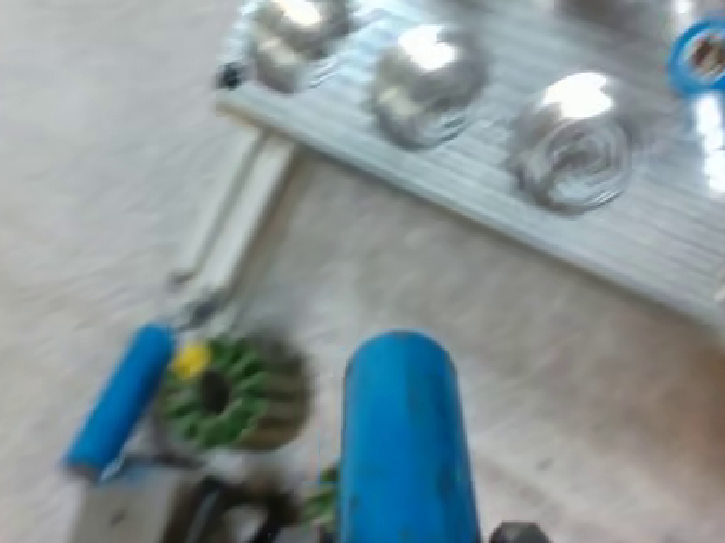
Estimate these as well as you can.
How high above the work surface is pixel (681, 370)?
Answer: 0 mm.
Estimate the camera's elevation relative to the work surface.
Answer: 335 mm.
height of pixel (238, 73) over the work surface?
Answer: 57 mm.
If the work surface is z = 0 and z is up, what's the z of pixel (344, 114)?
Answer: 51 mm.
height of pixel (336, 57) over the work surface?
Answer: 51 mm.
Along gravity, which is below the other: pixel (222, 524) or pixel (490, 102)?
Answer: Pixel (222, 524).
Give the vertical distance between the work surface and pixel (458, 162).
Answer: 52 mm.
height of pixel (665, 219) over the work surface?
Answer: 54 mm.
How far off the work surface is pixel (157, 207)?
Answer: 0 mm.
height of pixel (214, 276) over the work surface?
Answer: 20 mm.
